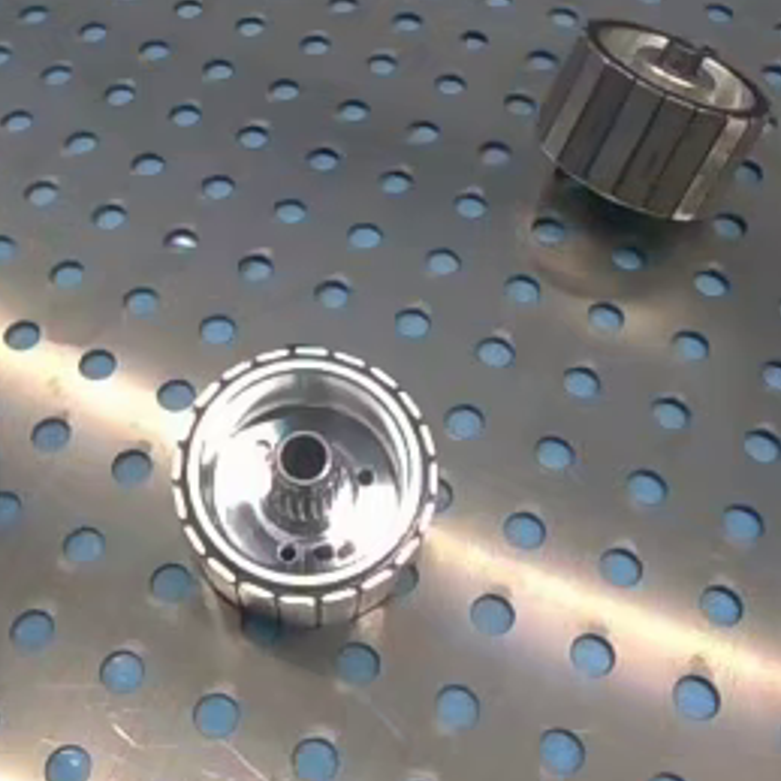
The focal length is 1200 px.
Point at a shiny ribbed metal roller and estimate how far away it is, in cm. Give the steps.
Position in the image: (646, 122)
Edges: (561, 66), (732, 168)
Apparent size = √((732 - 561)² + (168 - 66)²) = 199 px
Real size ≈ 4.4 cm
Depth = focal length × real size / apparent size = 1200 × 4.4 / 199 = 26.5 cm
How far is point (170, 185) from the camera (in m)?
0.28
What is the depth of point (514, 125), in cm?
29.7
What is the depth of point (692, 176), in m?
0.26
